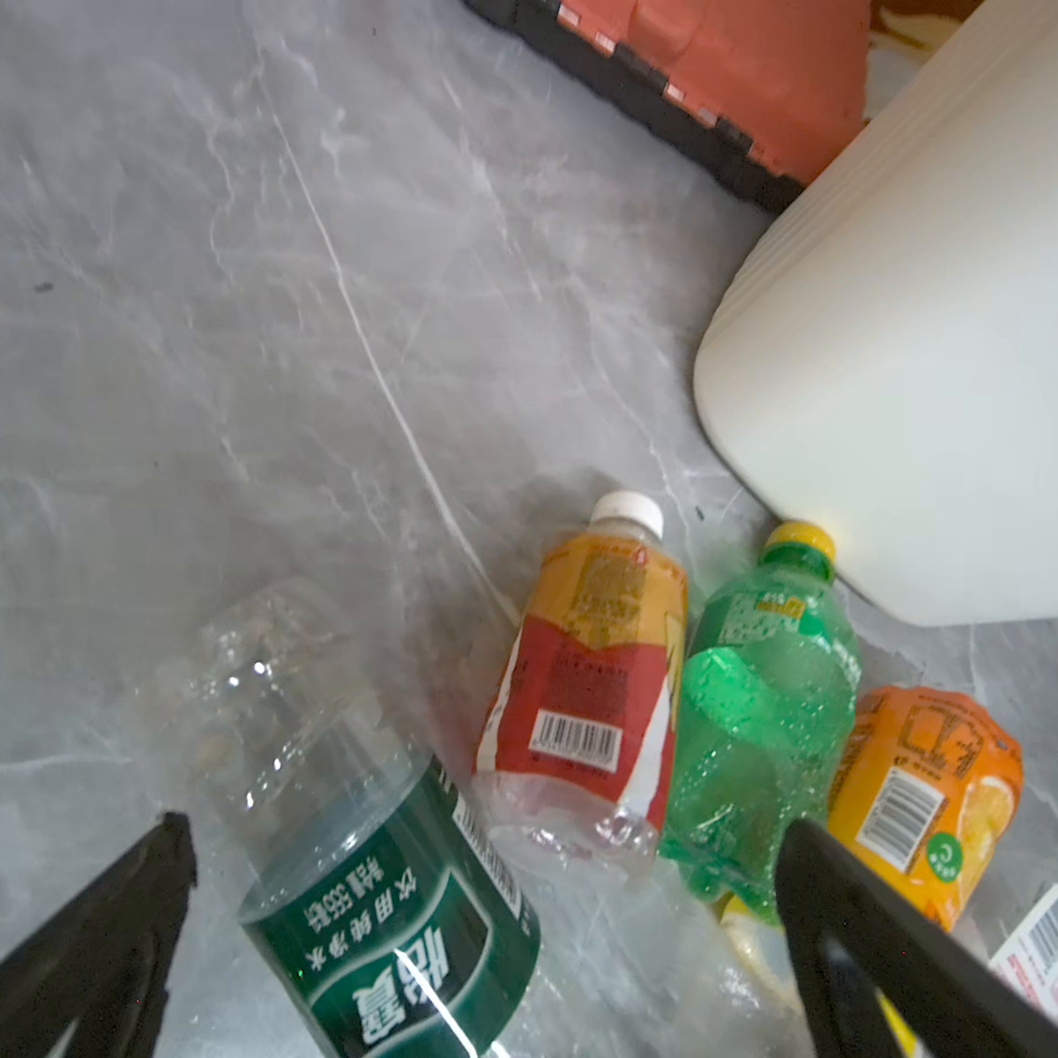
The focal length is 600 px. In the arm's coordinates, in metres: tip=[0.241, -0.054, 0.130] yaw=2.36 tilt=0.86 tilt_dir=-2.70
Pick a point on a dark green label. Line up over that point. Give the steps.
Dark green label: at (370, 871)
Going straight down, the gripper lands at: (384, 824)
Offset right in the picture ≈ -0.003 m
Offset up in the picture ≈ -0.010 m
Picture right, in the arm's axes = (cos(yaw), sin(yaw)) = (cos(2.36), sin(2.36)) = (-0.710, 0.704)
Picture up, in the arm's axes = (-sin(yaw), cos(yaw)) = (-0.704, -0.710)
Move = offset right × picture right + offset up × picture up = -0.003 × (-0.710, 0.704) + (-0.010) × (-0.704, -0.710) = (0.009, 0.005) m
Goal = tip + move = (0.241, -0.054) + (0.009, 0.005) = (0.250, -0.049) m
Distance to move = √(0.009² + 0.005²) = 0.010 m
Lined up to begin with (within 0.02 m)? 0.010 < 0.02, so yes
